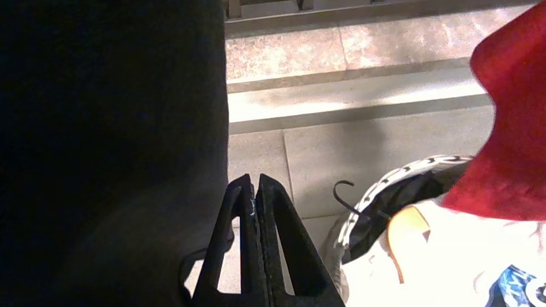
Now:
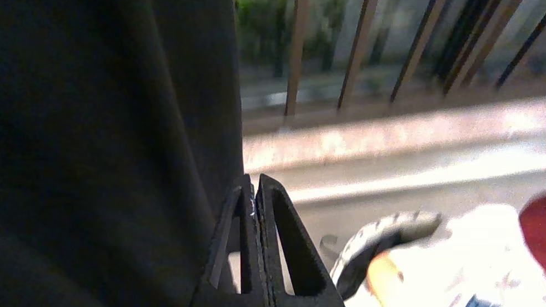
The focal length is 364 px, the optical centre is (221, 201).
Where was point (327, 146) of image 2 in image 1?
[350, 54]
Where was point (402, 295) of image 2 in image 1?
[425, 256]
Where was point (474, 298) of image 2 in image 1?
[509, 269]
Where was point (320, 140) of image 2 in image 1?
[342, 44]
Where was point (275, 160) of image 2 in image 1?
[281, 69]
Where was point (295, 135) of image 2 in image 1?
[310, 34]
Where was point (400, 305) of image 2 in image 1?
[420, 267]
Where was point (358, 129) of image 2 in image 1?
[392, 29]
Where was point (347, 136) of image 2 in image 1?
[377, 40]
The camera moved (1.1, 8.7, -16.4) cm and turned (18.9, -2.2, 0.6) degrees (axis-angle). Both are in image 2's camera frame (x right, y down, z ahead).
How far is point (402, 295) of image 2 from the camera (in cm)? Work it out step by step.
Match in image 1: (425, 256)
Lens distortion: small
With the camera's turn undone = (425, 256) rotated by (-18.9, 2.2, -0.6) degrees = (470, 391)
Disparity in y = 391 - 295 = 96 px
Pixels from centre = 391 - 201 = 190 px
Depth = (focal length · move down - pixels from centre · move ahead) / disparity = (364 · 8.7 - 190 · (-16.4)) / 96 = (3166.8 - (-3116)) / 96 = 6282.8 / 96 = 65.4 cm
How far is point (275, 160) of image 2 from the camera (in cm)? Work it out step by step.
Match in image 1: (281, 69)
Lens distortion: small
With the camera's turn undone = (281, 69) rotated by (-18.9, 2.2, -0.6) degrees = (291, 193)
Disparity in y = 193 - 160 = 33 px
Pixels from centre = 193 - 201 = -8 px
Depth = (focal length · move down - pixels from centre · move ahead) / disparity = (364 · 8.7 - (-8) · (-16.4)) / 33 = (3166.8 - 131.2) / 33 = 3035.6 / 33 = 92.0 cm
